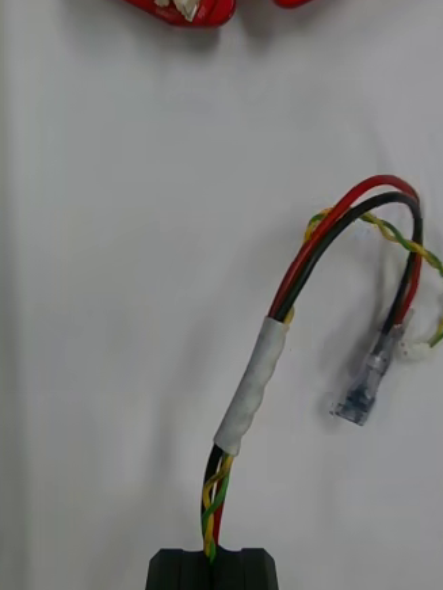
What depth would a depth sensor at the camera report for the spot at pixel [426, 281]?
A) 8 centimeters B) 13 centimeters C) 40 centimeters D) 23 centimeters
B) 13 centimeters
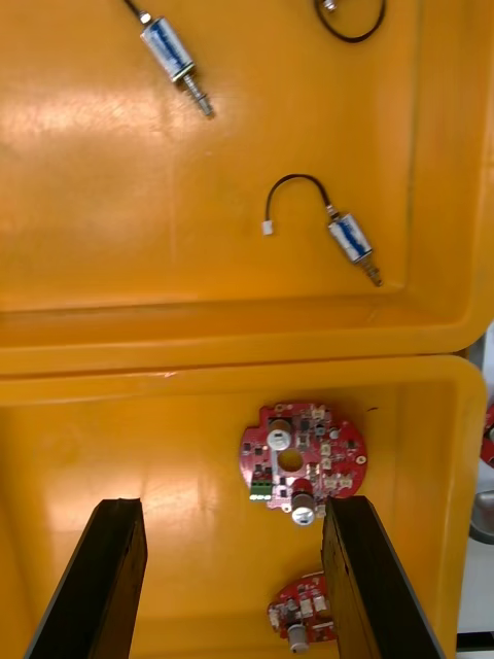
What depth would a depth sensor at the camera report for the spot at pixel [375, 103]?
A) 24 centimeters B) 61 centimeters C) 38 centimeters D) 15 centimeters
A) 24 centimeters
